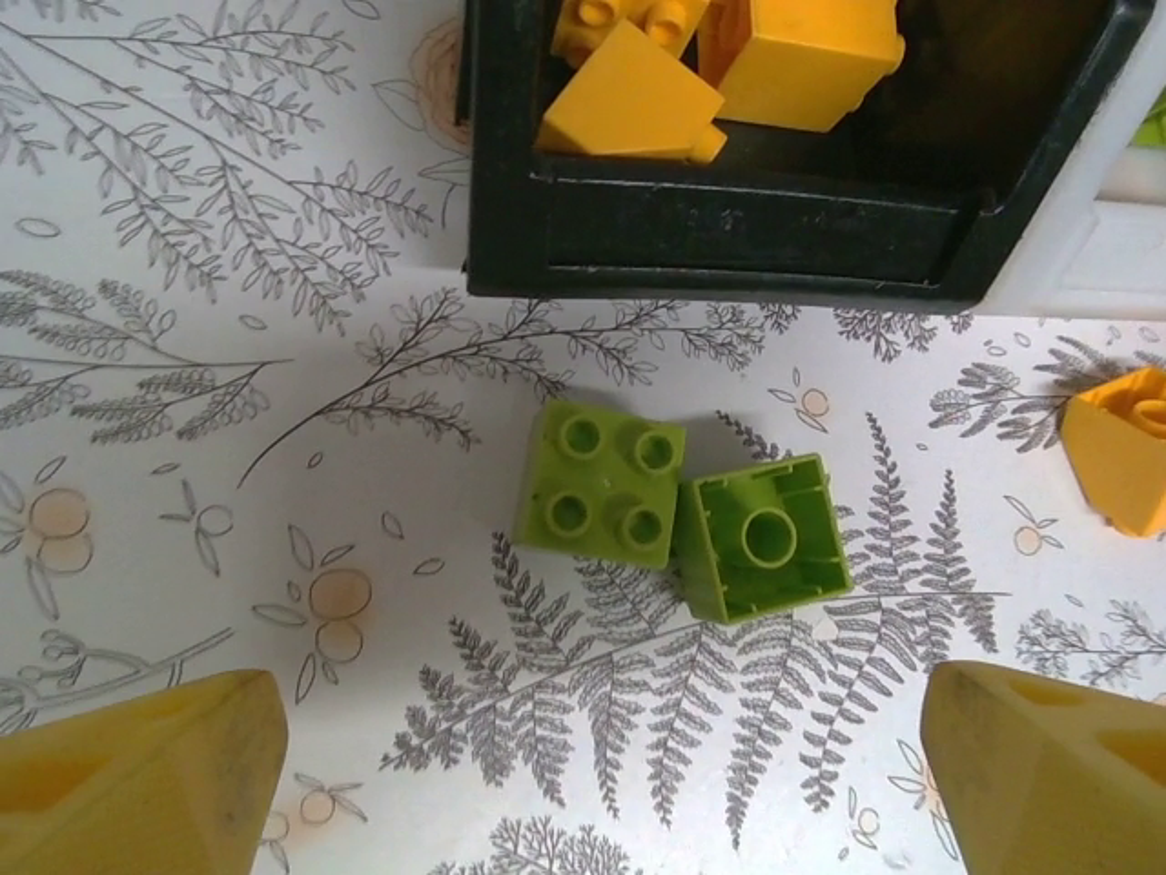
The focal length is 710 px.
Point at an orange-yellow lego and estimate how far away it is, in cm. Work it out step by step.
Pixel: (1121, 447)
Opposite edges: (1113, 381), (1113, 525)
Apparent size = 525 - 381 = 144 px
True size ≈ 4.1 cm
Distance from the camera = focal length * true size / apparent size = 710 * 4.1 / 144 = 20.2 cm
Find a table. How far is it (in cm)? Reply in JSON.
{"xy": [219, 274], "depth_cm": 15.7}
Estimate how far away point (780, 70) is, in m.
0.170
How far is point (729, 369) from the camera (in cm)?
18.2
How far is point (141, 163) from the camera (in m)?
0.157
